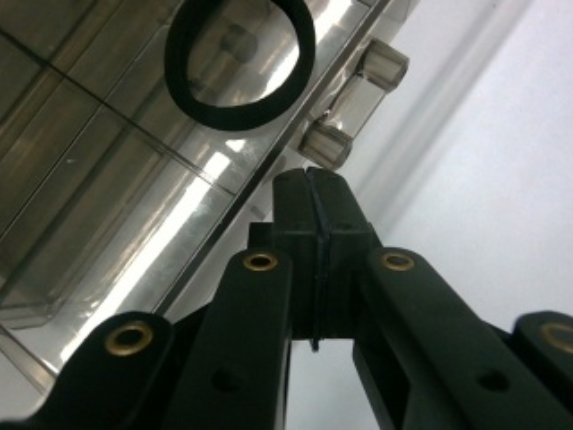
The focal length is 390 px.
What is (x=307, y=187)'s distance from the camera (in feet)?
0.354

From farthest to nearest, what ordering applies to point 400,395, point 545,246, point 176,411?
1. point 545,246
2. point 400,395
3. point 176,411

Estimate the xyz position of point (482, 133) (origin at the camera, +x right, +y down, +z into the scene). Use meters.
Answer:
(0.073, -0.031, 0.147)

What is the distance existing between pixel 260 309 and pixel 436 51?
136mm

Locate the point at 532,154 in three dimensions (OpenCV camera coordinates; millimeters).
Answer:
(90, -22, 144)

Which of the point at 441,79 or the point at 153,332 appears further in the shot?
the point at 441,79

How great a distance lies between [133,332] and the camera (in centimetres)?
6.2

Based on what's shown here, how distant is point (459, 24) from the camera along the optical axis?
155 millimetres

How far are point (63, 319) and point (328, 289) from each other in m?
0.118

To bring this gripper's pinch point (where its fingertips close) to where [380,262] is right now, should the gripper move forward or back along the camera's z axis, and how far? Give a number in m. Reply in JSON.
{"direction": "back", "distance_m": 0.030}

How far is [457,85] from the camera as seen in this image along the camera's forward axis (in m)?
0.151

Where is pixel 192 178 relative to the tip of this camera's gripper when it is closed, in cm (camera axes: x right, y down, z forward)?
(-4.0, -1.0, 4.6)

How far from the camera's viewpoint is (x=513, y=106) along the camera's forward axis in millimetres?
147

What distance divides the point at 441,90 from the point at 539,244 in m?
0.067

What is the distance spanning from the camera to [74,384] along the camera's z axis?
0.169ft

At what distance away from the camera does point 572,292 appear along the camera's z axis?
0.135 metres

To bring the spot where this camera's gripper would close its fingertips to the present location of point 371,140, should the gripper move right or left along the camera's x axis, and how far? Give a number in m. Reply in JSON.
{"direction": "right", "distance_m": 0.031}

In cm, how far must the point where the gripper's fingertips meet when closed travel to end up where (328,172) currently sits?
1.9

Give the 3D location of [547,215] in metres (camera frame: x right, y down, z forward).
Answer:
(0.093, 0.000, 0.140)

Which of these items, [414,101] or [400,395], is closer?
[400,395]

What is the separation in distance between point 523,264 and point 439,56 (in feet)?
0.277

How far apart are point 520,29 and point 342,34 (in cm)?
6.8

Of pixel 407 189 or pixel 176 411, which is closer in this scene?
pixel 176 411

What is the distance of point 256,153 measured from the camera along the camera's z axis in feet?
0.500

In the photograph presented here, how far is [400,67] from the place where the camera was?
0.117 m

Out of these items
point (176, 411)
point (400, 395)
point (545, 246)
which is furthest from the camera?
point (545, 246)

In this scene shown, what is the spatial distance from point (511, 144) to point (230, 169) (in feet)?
0.347
